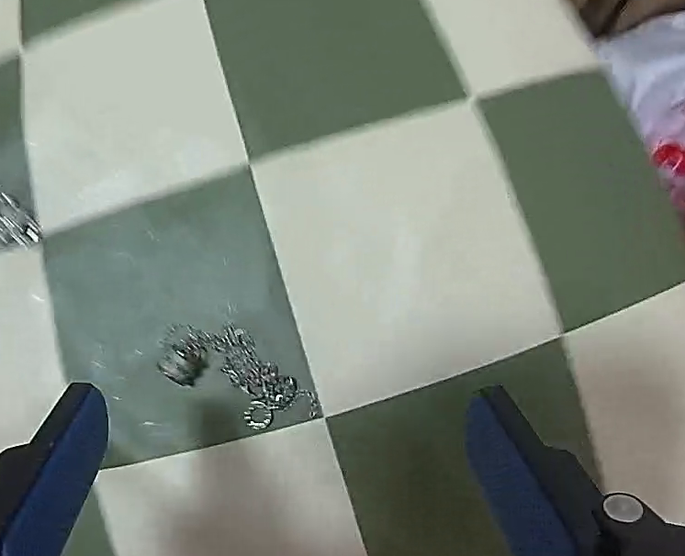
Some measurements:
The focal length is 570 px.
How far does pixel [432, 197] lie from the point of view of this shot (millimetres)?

around 171 millimetres

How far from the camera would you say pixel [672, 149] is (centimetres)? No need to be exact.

around 51 centimetres

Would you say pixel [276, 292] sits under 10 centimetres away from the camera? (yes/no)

no

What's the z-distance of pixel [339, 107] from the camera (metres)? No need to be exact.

around 0.18 metres

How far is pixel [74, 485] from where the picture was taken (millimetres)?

around 82 millimetres

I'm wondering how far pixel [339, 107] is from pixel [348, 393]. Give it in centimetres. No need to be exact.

around 9 centimetres

